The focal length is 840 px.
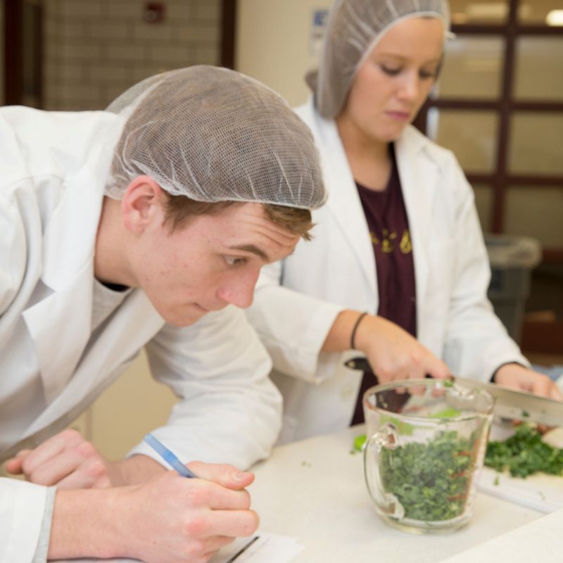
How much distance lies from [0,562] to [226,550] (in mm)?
265

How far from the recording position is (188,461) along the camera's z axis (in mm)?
1233

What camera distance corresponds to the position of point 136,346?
1.32 meters

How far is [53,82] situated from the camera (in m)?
5.61

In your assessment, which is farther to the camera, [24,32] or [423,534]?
[24,32]

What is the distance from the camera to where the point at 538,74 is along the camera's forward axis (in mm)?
4805

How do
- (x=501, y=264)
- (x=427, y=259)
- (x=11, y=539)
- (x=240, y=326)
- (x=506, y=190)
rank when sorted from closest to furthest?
1. (x=11, y=539)
2. (x=240, y=326)
3. (x=427, y=259)
4. (x=501, y=264)
5. (x=506, y=190)

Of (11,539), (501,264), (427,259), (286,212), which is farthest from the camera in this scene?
(501,264)

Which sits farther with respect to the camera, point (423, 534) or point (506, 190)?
point (506, 190)

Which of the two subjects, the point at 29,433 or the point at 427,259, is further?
the point at 427,259

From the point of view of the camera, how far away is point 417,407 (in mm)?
1280

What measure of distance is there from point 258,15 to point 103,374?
3.08 metres

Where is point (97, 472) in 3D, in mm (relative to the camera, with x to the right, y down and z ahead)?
(-247, 256, 1126)

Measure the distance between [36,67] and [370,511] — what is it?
15.8 feet

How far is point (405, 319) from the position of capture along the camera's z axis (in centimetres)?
183

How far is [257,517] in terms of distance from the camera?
38.9 inches

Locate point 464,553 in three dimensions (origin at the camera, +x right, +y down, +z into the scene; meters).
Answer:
(0.18, 0.26, 0.80)

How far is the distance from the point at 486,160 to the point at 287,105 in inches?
157

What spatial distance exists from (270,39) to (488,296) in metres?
1.58

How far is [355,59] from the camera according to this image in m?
1.72

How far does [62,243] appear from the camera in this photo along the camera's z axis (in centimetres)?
115

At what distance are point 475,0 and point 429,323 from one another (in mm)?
3447

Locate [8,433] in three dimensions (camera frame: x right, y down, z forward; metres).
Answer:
(-0.41, 0.23, 1.27)
